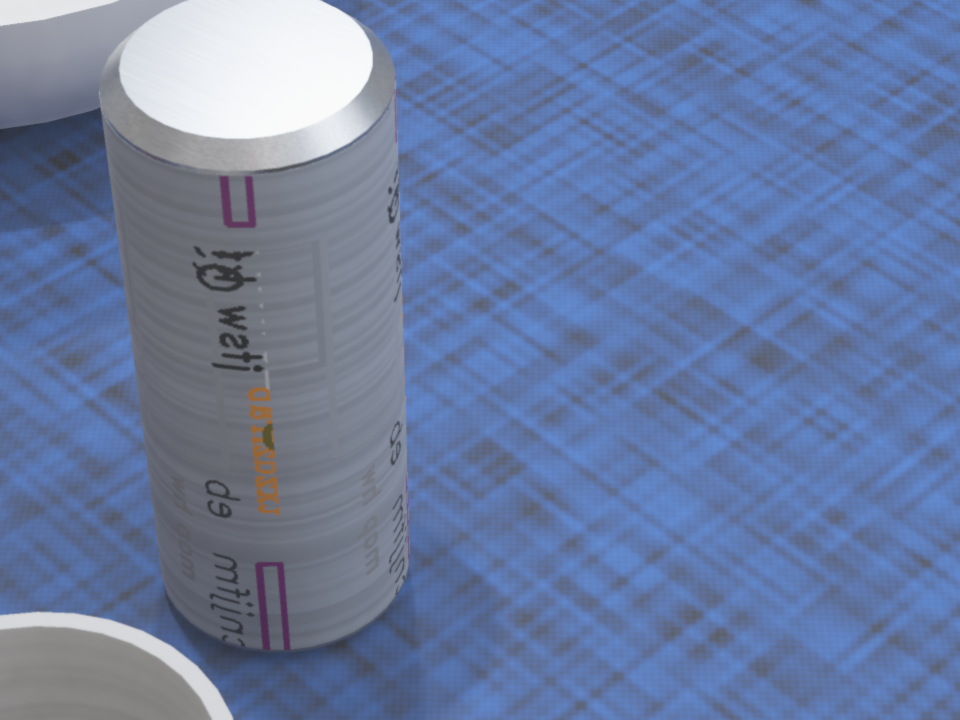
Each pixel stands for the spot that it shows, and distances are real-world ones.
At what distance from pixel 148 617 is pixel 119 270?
0.11 m

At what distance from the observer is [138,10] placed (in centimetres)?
58.4

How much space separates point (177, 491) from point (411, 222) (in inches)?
5.92

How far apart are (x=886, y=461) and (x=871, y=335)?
42mm

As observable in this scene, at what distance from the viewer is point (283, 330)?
0.45 metres

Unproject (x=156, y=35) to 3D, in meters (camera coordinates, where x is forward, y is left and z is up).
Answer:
(0.445, 0.058, 0.059)

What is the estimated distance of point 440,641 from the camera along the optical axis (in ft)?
1.69

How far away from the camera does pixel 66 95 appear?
0.60 m

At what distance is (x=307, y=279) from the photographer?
44.2 cm

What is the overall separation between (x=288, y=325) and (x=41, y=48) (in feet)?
0.53

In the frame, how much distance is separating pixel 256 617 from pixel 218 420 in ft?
0.18

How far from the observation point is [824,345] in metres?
0.58

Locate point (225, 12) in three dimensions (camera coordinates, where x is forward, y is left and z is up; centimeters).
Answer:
(45.0, 4.7, 6.3)

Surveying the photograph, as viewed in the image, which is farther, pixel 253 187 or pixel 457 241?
pixel 457 241

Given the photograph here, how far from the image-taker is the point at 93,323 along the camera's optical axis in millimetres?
589

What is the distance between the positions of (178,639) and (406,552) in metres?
0.05

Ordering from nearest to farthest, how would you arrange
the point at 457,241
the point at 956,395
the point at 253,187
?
the point at 253,187
the point at 956,395
the point at 457,241

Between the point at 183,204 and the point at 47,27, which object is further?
the point at 47,27

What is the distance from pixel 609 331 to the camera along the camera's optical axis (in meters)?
0.59

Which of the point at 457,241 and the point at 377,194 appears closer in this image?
the point at 377,194

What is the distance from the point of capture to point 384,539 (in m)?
0.50

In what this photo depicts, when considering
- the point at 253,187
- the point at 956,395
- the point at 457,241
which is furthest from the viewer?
the point at 457,241

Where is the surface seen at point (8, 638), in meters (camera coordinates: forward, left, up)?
(0.404, 0.077, -0.046)
